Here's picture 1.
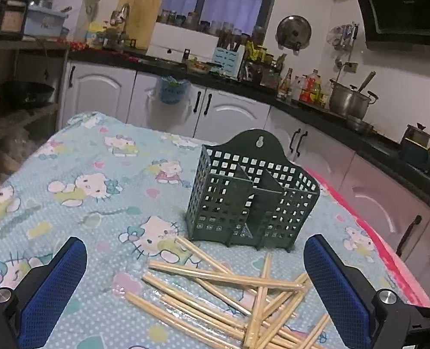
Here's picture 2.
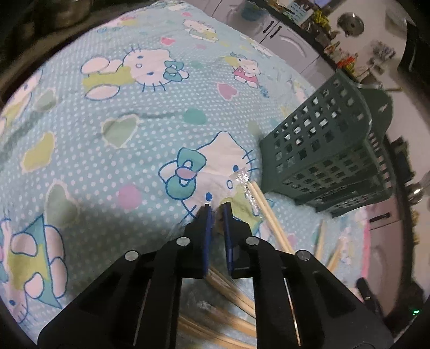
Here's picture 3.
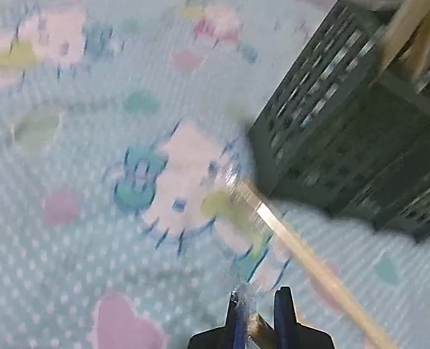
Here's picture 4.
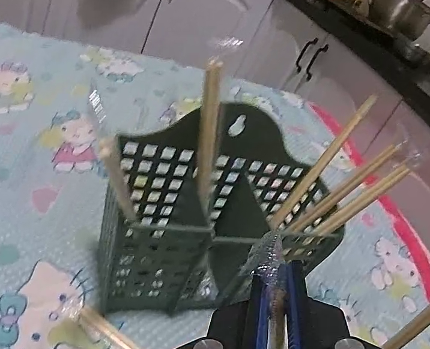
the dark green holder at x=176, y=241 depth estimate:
0.23 m
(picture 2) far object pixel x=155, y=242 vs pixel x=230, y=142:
pixel x=230, y=142
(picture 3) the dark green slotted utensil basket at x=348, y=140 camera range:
0.19 m
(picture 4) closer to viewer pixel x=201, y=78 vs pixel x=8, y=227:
pixel x=8, y=227
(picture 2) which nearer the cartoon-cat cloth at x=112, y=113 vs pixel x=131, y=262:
pixel x=131, y=262
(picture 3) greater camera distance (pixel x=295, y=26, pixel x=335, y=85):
pixel x=295, y=26
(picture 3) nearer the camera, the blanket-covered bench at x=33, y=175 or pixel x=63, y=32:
the blanket-covered bench at x=33, y=175
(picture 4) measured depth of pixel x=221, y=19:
1.33 m
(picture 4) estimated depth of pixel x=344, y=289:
0.38 m
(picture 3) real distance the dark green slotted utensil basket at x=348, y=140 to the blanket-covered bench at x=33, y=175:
0.16 m
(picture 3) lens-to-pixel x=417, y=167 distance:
0.21 m
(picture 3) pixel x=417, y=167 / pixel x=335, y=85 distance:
0.09 m
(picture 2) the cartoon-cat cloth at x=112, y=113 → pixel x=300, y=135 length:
0.16 m
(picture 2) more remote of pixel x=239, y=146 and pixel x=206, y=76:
pixel x=206, y=76
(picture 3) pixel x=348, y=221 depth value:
0.24 m
